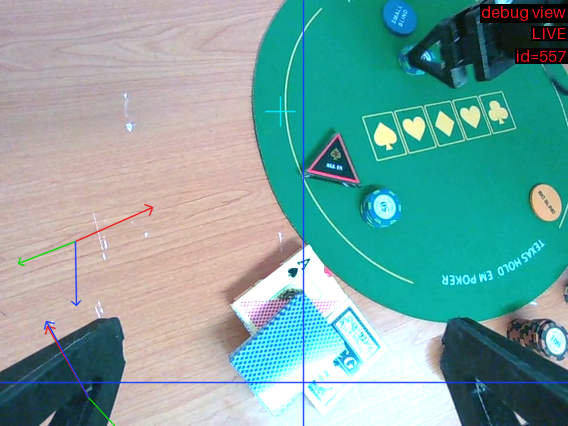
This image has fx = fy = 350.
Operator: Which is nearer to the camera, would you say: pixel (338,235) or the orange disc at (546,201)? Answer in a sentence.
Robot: Of pixel (338,235) and the orange disc at (546,201), the shallower in depth is pixel (338,235).
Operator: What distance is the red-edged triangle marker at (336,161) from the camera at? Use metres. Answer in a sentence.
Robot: The distance from the camera to the red-edged triangle marker at (336,161) is 0.372 meters.
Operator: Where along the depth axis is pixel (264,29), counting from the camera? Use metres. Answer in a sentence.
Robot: The camera is separated from pixel (264,29) by 0.392 meters.
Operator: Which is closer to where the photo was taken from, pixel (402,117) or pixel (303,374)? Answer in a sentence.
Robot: Out of pixel (402,117) and pixel (303,374), closest to the camera is pixel (303,374).
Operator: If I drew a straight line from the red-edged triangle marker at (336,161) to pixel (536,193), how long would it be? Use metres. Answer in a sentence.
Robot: The red-edged triangle marker at (336,161) and pixel (536,193) are 0.284 meters apart.
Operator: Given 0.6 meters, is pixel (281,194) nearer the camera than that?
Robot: yes
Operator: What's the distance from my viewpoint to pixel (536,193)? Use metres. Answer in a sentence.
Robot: Pixel (536,193) lies at roughly 0.446 meters from the camera.
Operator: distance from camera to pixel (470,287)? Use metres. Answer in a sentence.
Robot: The camera sees pixel (470,287) at a depth of 0.399 meters.
